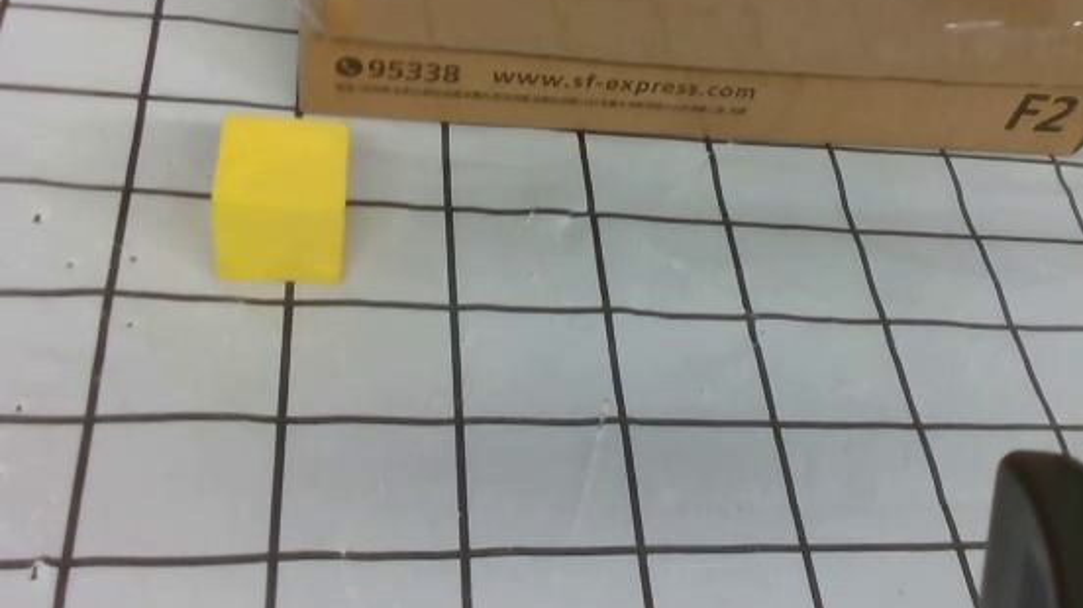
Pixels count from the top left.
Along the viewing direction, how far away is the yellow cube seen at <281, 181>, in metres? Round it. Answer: About 0.34 metres from the camera.
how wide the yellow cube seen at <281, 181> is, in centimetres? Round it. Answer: Maybe 4 centimetres.
